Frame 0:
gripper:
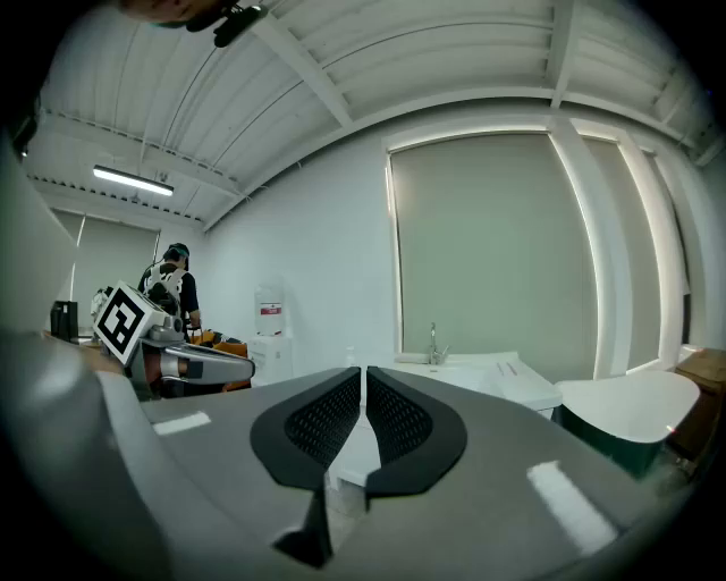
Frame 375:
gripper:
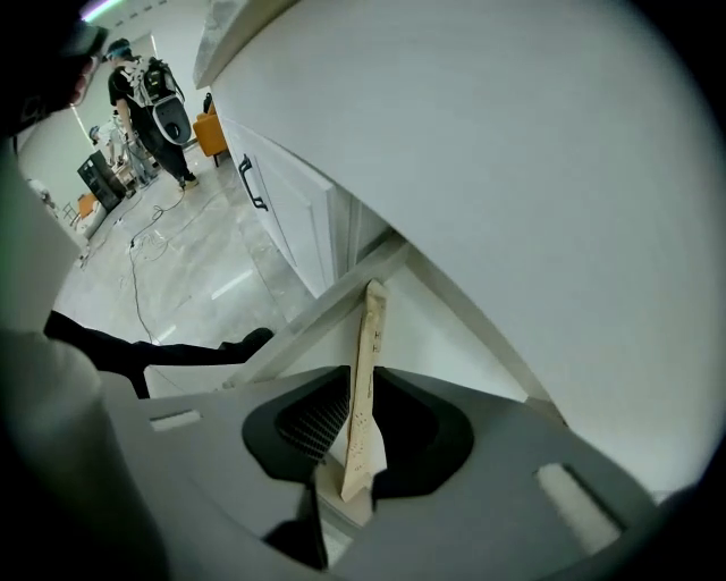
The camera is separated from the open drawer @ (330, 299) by 0.132 m.
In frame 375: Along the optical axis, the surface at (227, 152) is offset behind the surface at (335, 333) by 1.173 m.
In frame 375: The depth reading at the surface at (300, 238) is 0.231 m.
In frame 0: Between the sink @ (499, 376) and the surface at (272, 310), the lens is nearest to the sink @ (499, 376).
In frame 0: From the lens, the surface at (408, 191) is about 1.278 m away.
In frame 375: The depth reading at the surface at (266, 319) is 0.636 m.
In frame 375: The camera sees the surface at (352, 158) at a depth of 0.062 m.
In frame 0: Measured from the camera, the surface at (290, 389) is 0.077 m away.
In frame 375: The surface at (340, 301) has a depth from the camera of 0.137 m.
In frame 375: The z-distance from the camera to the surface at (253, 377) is 0.119 m.
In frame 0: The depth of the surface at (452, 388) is 0.078 m.
